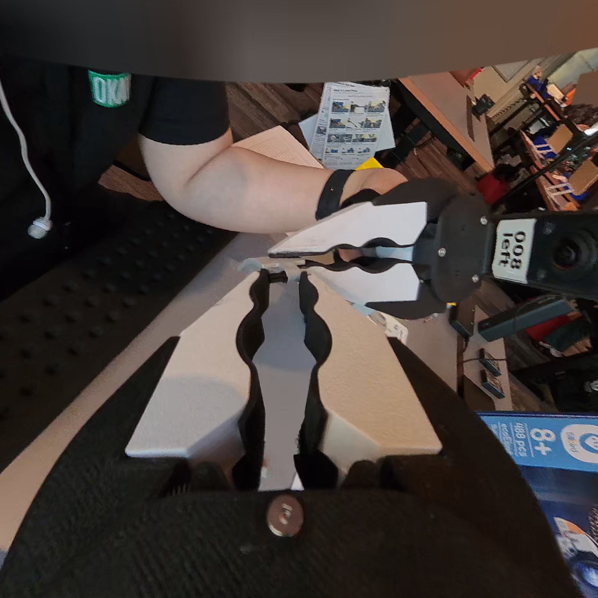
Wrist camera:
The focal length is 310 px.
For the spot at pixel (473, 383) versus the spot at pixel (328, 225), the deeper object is the spot at pixel (473, 383).
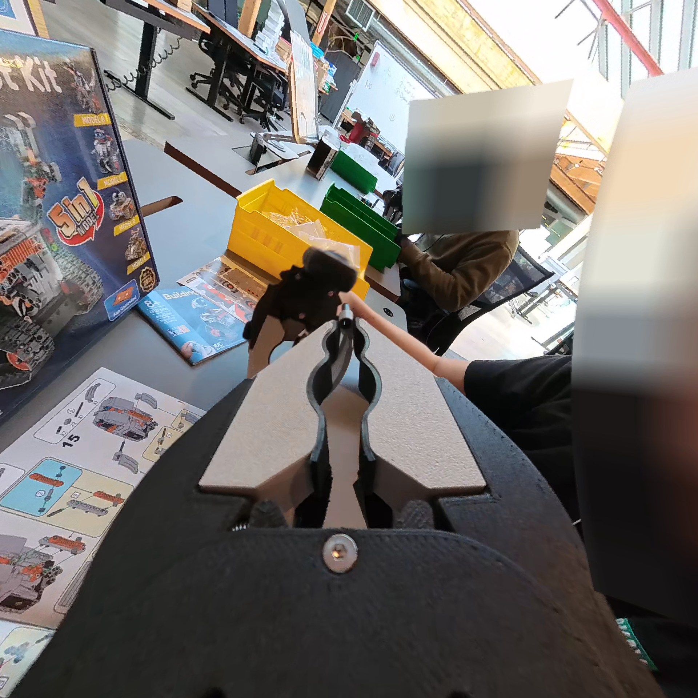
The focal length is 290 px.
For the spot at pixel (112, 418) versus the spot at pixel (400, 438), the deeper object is the spot at pixel (112, 418).
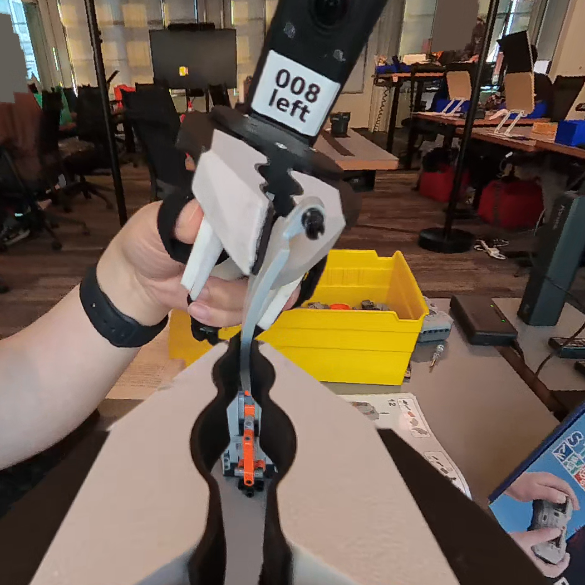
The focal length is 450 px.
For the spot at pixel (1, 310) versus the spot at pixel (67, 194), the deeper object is the spot at pixel (67, 194).
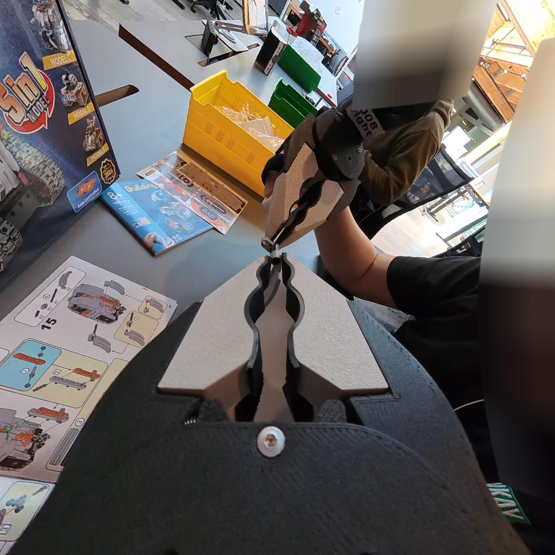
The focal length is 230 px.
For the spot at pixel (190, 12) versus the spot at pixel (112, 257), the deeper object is the spot at pixel (190, 12).
